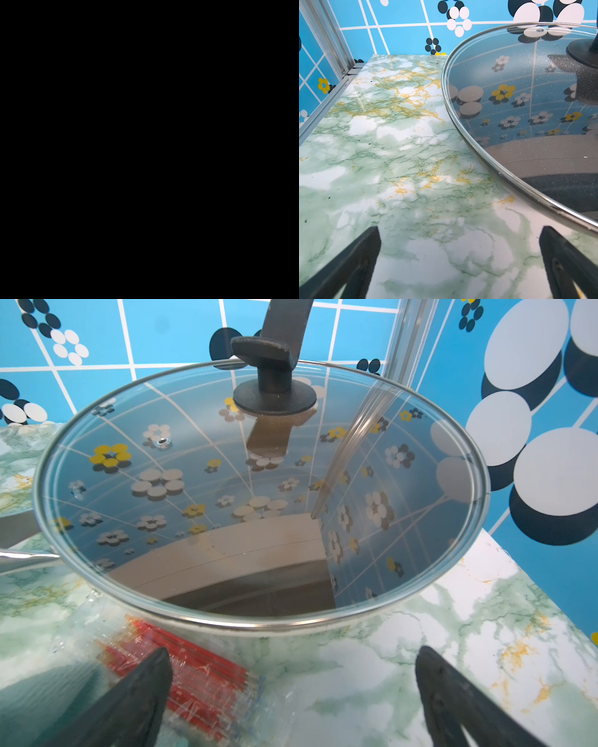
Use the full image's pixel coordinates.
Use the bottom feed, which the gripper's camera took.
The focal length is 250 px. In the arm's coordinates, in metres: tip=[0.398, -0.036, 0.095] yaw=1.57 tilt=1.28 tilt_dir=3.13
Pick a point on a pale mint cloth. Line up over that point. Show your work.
Pale mint cloth: at (11, 706)
Where the gripper would land: (280, 715)
Offset right in the image ≈ -0.157 m
Offset up in the image ≈ 0.000 m
Image right, in the arm's axes = (cos(yaw), sin(yaw)) = (cos(1.57), sin(1.57)) = (0.001, 1.000)
Image up, in the arm's axes = (-sin(yaw), cos(yaw)) = (-1.000, 0.001)
Move = offset right × image right + offset up × image up = -0.157 × (0.001, 1.000) + 0.000 × (-1.000, 0.001) = (0.000, -0.157) m
Target = tip + move = (0.398, -0.036) + (0.000, -0.157) = (0.398, -0.193) m
Length of the move = √(0.000² + (-0.157)²) = 0.157 m
Lined up before the move (within 0.02 m)? 0.157 ≥ 0.02, so no
